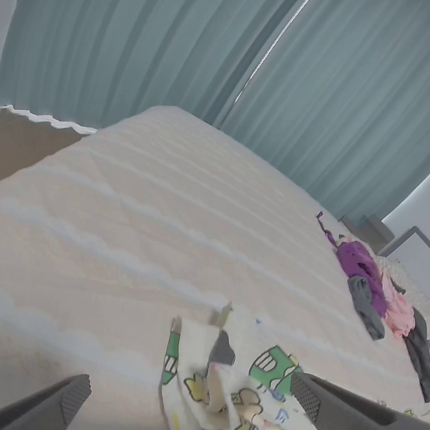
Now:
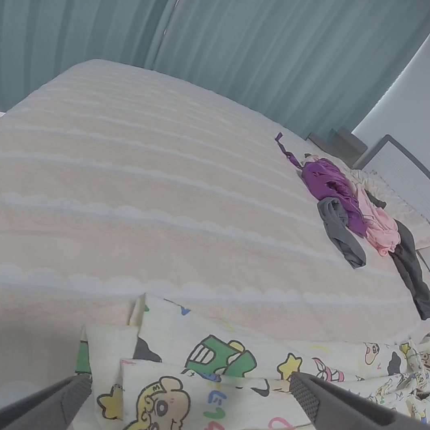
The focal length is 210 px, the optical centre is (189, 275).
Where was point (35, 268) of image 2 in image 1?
[151, 263]
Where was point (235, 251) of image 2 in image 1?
[290, 300]
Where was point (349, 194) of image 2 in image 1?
[375, 276]
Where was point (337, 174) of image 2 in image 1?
[366, 257]
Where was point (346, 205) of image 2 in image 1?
[372, 285]
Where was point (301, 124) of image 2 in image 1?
[337, 206]
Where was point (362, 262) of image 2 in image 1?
[381, 335]
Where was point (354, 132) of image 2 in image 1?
[384, 221]
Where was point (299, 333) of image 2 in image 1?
[332, 376]
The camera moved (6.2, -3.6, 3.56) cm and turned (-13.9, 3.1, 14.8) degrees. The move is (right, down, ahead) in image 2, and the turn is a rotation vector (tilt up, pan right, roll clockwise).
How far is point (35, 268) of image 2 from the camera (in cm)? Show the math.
Same point in image 1: (151, 263)
Lens distortion: too large to triangulate
Depth by eye: about 12.9 cm
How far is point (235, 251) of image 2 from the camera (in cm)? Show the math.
Same point in image 1: (290, 300)
Lens distortion: too large to triangulate
Depth by eye: about 21.3 cm
